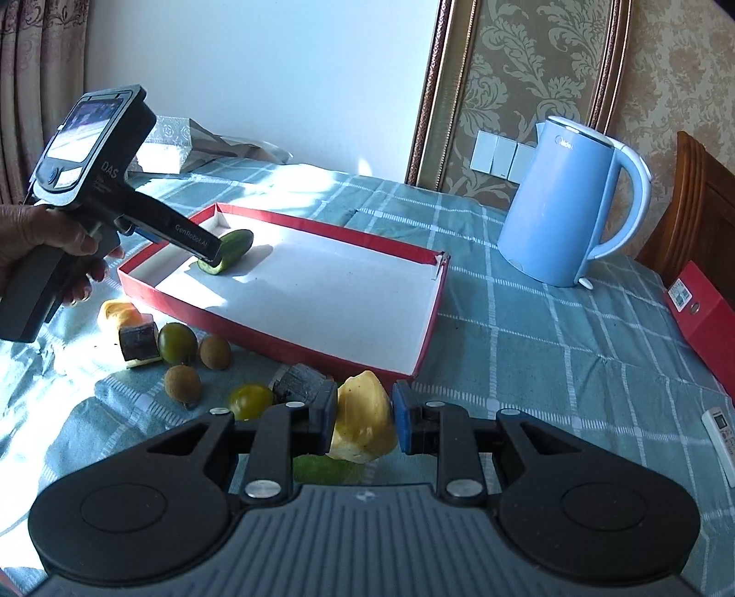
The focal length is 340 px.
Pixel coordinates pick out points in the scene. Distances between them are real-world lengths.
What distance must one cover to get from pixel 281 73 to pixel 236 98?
0.149m

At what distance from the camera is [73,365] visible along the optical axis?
0.744 feet

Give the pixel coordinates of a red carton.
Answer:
(703,322)

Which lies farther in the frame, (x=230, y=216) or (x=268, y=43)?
(x=268, y=43)

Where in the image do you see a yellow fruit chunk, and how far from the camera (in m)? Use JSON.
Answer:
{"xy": [363, 423], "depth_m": 0.124}

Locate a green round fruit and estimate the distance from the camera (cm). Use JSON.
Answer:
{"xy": [177, 342], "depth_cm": 24.6}

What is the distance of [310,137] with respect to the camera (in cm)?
76.5

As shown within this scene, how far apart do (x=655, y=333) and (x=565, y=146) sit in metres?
0.321

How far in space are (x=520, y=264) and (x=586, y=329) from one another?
5.48 inches

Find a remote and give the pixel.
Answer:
(721,432)

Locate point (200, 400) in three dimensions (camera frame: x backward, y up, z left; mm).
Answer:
(-237, -73, 127)

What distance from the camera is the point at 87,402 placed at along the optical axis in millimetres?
206

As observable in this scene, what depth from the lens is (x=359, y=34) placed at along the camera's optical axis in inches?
23.00

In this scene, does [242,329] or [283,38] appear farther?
[283,38]

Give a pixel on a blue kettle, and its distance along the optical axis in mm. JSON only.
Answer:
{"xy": [565, 207], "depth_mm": 397}

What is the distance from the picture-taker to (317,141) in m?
0.766

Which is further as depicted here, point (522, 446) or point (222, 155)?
point (222, 155)

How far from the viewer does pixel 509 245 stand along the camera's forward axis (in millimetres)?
478

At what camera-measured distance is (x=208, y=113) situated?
78.1cm

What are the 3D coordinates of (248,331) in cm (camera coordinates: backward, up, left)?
(-26.3, -2.0, 9.2)

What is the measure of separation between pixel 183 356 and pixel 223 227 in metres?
0.247

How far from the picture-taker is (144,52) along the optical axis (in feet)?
2.255

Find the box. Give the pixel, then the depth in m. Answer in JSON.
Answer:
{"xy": [322, 354], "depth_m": 0.249}
